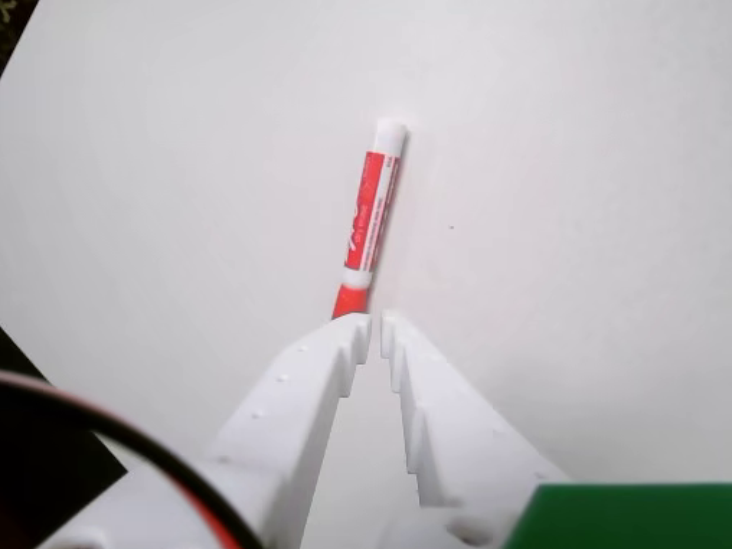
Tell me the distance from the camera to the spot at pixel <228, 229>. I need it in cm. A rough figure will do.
34
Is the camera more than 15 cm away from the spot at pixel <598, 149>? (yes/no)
Yes.
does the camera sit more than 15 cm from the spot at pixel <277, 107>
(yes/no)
Yes.
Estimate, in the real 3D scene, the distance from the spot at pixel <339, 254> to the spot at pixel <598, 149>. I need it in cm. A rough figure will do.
16
